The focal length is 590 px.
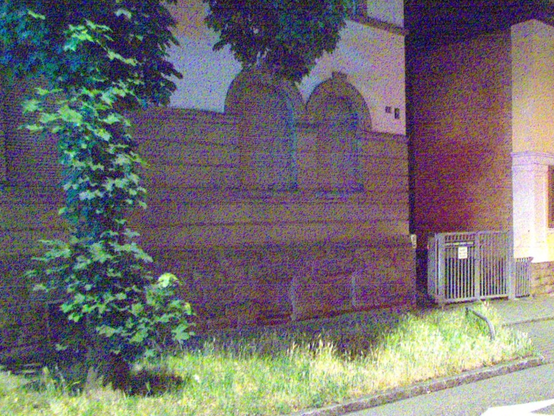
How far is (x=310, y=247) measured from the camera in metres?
9.78

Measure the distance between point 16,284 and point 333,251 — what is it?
5003mm

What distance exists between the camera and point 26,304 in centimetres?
716

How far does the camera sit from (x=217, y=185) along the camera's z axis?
29.0ft

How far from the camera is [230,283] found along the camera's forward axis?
29.0 feet

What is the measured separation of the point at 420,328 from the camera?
306 inches

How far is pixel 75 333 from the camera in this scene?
16.4 ft

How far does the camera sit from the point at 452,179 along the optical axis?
16.3 meters

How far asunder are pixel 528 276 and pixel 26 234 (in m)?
11.7

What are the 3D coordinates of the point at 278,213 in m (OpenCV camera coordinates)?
(0.03, 0.10, 9.48)

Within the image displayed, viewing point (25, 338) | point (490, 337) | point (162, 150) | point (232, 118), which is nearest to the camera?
point (25, 338)

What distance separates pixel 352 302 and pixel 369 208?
1.69m

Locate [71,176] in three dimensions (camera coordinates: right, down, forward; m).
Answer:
(-1.66, -0.24, 4.91)

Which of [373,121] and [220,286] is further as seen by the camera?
[373,121]

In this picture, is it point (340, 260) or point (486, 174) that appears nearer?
point (340, 260)

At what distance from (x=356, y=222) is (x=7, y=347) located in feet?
19.4

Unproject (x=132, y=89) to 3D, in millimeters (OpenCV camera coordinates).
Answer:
(-1185, -937, 5001)

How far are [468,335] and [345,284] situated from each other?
117 inches

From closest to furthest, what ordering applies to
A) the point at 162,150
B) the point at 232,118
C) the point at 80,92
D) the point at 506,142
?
the point at 80,92
the point at 162,150
the point at 232,118
the point at 506,142

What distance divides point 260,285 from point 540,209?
8645 millimetres

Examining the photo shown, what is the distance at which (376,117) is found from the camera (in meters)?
10.9

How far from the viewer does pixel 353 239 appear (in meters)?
10.4

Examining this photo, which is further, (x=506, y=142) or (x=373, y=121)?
(x=506, y=142)
